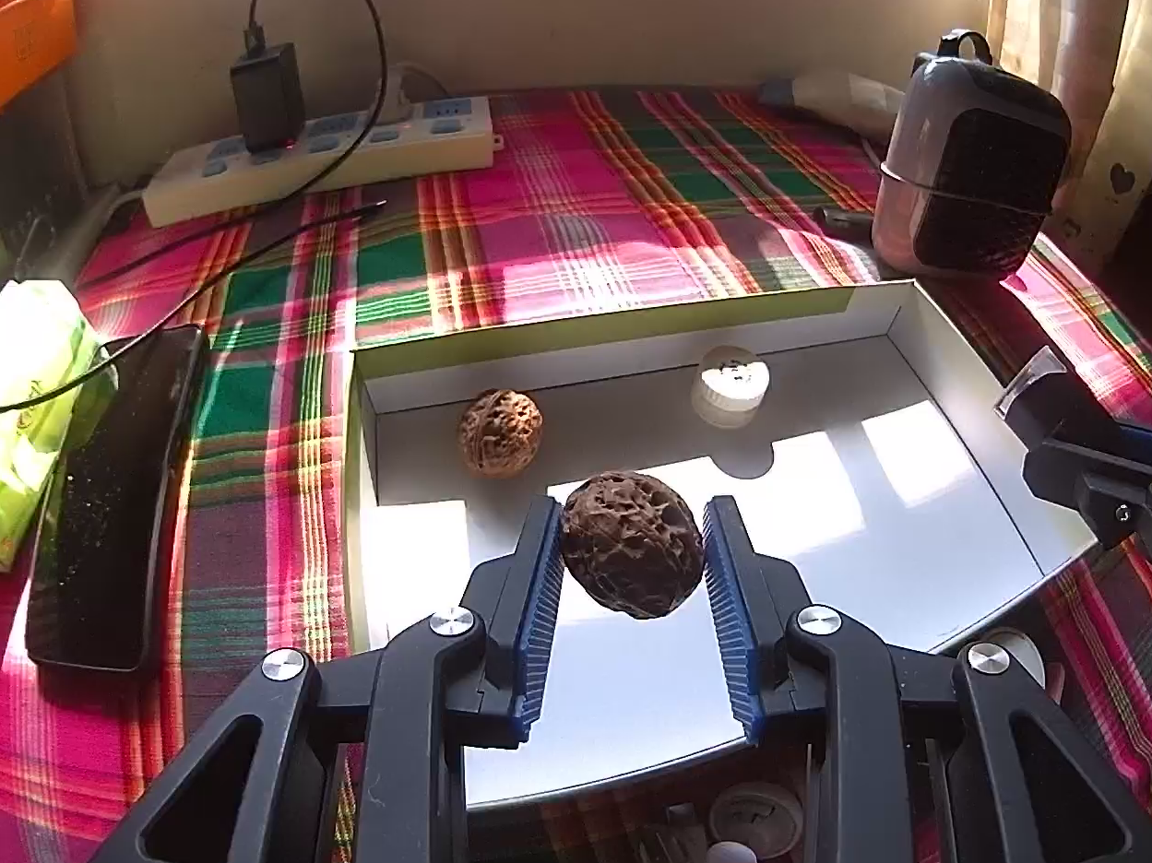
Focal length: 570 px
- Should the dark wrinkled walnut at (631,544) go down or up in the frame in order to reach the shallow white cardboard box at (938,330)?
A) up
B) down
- A
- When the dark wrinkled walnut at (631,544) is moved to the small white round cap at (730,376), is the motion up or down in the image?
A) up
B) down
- A
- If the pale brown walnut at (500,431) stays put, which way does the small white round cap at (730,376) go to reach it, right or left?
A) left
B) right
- A
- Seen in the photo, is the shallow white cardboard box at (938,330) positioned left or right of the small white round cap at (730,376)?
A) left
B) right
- B
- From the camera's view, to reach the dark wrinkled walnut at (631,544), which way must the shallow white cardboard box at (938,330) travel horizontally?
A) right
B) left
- B
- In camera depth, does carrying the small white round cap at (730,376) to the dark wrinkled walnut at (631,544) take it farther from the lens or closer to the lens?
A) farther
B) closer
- B
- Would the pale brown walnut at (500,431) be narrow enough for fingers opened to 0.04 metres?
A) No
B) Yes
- B
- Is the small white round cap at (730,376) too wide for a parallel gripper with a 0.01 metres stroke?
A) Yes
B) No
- A
